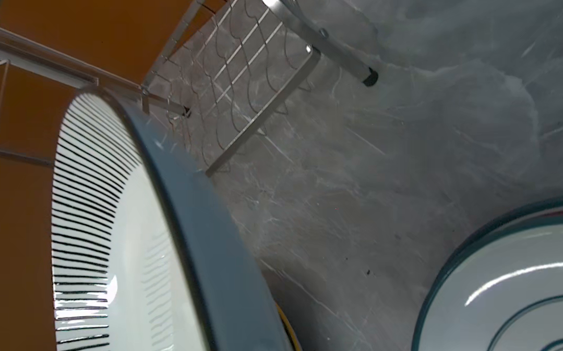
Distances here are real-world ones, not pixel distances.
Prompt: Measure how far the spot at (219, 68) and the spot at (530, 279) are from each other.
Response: 0.513 m

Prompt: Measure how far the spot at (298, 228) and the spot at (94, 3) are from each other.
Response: 0.573 m

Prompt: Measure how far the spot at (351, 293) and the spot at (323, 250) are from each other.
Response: 0.050 m

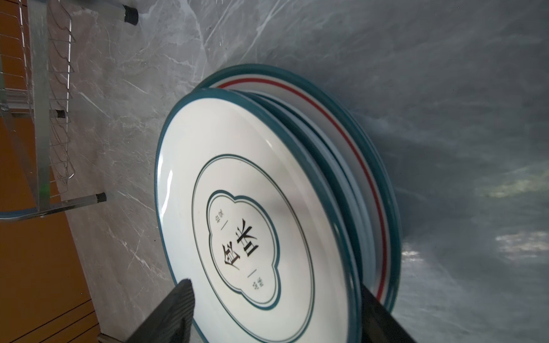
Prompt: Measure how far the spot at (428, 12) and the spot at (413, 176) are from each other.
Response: 0.075 m

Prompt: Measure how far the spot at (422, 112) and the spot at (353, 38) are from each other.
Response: 0.054 m

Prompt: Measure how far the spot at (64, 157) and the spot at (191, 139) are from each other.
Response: 0.607 m

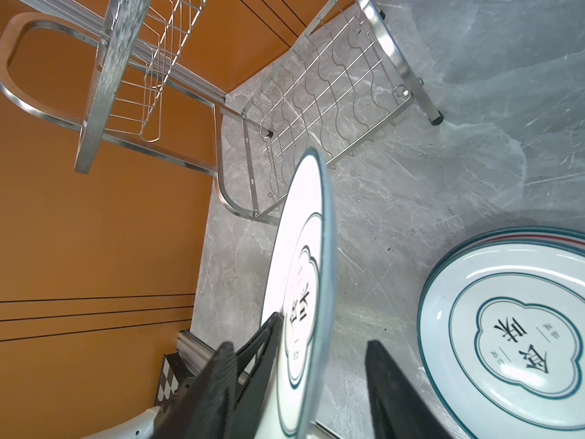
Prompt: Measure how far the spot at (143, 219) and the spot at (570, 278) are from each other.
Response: 0.830 m

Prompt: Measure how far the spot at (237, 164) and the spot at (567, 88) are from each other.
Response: 0.634 m

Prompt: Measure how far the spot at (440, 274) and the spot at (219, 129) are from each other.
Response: 0.431 m

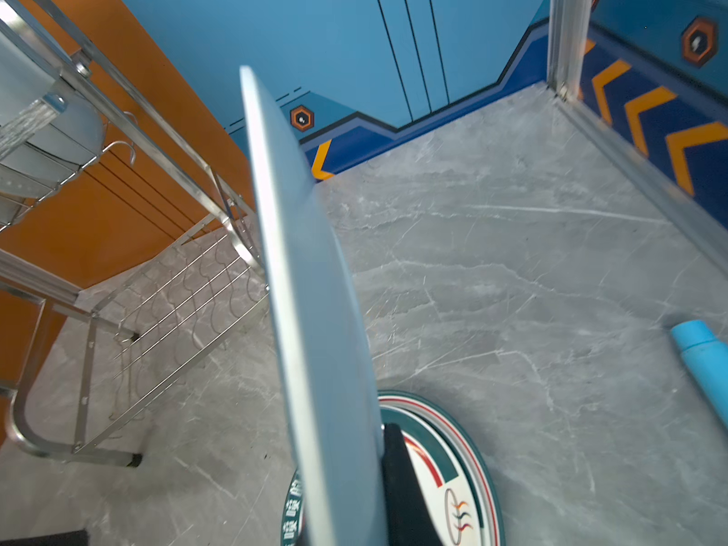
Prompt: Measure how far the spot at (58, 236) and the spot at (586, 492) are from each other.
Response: 0.993 m

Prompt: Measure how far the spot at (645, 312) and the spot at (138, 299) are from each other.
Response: 0.846 m

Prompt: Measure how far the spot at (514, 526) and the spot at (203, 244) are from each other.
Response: 0.687 m

